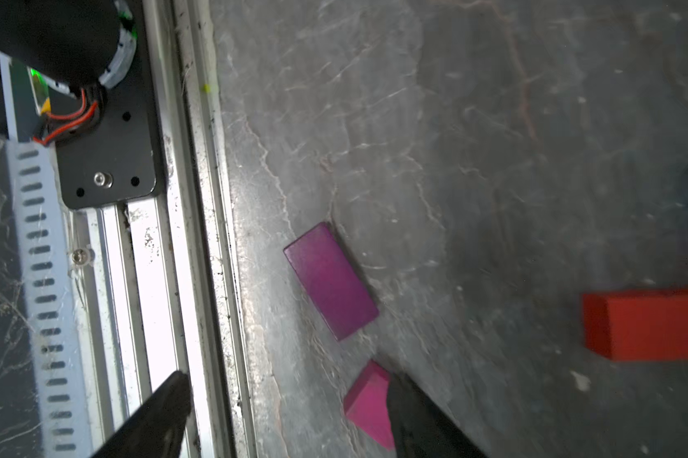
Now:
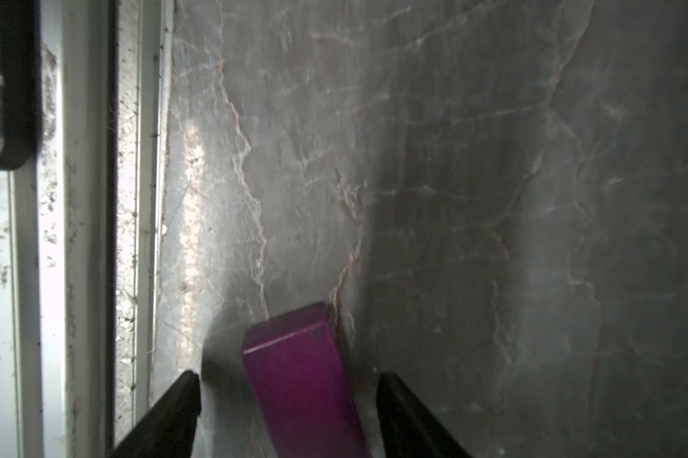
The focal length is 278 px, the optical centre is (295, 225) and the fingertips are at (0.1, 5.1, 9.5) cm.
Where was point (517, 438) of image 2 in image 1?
[466, 276]
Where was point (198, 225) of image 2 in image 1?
[249, 198]
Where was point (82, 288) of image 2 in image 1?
[194, 251]
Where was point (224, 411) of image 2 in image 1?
[284, 302]
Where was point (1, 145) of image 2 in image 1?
[155, 181]
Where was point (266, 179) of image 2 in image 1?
[279, 164]
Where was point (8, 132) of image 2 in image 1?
[157, 175]
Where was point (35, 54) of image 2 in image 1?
[161, 139]
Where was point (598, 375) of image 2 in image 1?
[503, 222]
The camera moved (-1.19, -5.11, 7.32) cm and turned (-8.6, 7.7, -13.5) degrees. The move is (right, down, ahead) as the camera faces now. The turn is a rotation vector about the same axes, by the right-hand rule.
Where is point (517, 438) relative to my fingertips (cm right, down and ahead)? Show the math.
In image 1: (466, 276)
Lens distortion: small
With the camera's turn undone = (466, 276) rotated by (8.6, -7.7, 13.5) degrees = (405, 263)
Disparity in y = 263 - 438 = -175 px
Pixels from centre = 263 - 225 = 38 px
Depth = (focal length * move down - pixels from centre * move ahead) / disparity = (278 * (-5.11) - 38 * 7.32) / (-175) = (-1420.58 - 278.16) / (-175) = -1698.74 / (-175) = 9.7 cm
Right of the camera ≈ 7.8 cm
Down from the camera ≈ 7.0 cm
From the fingertips = (right, down, depth) - fingertips = (7.8, 7.0, 9.7) - (0.1, 5.1, 9.5) = (7.7, 1.9, 0.2) cm
Between the fingers? no
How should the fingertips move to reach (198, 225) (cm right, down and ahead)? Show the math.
In image 1: (249, 198)
Lens distortion: small
With the camera's turn undone = (249, 198) rotated by (8.6, -7.7, 13.5) degrees = (221, 138)
Disparity in y = 138 - 225 = -87 px
Pixels from centre = 138 - 225 = -87 px
Depth = (focal length * move down - pixels from centre * move ahead) / disparity = (278 * (-5.11) - (-87) * 7.32) / (-87) = (-1420.58 - (-636.84)) / (-87) = -783.74 / (-87) = 9.0 cm
Right of the camera = (x - centre x) * depth / focal length = (198 - 295) * 9.0 / 278 = -3.1 cm
Down from the camera = (y - centre y) * depth / focal length = (225 - 225) * 9.0 / 278 = 0.0 cm
From the fingertips = (right, down, depth) - fingertips = (-3.1, 0.0, 9.0) - (0.1, 5.1, 9.5) = (-3.2, -5.1, -0.5) cm
Between the fingers? no
